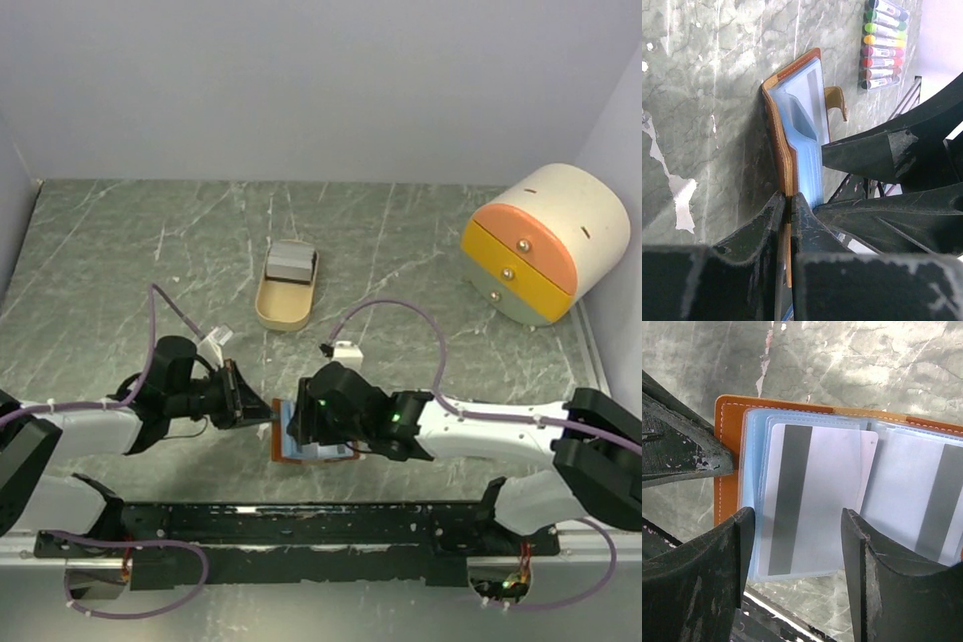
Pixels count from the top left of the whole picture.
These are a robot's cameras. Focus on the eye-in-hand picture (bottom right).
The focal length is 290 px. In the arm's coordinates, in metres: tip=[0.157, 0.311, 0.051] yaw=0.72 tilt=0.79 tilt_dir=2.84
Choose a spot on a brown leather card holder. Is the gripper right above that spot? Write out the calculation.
Brown leather card holder: pixel (731, 423)
Going straight down, the gripper lands at: (798, 516)
Error right in the picture ≈ -0.029 m
Error up in the picture ≈ 0.047 m
Picture right, in the arm's axes = (cos(yaw), sin(yaw)) = (cos(0.72), sin(0.72)) = (0.752, 0.659)
Picture up, in the arm's axes = (-sin(yaw), cos(yaw)) = (-0.659, 0.752)
Move = error right × picture right + error up × picture up = -0.029 × (0.752, 0.659) + 0.047 × (-0.659, 0.752) = (-0.053, 0.016) m
New position = tip + move = (0.157, 0.311) + (-0.053, 0.016) = (0.104, 0.327) m
Distance to move = √((-0.053)² + 0.016²) = 0.055 m
Lined up (within 0.02 m)? 0.055 ≥ 0.02, so no
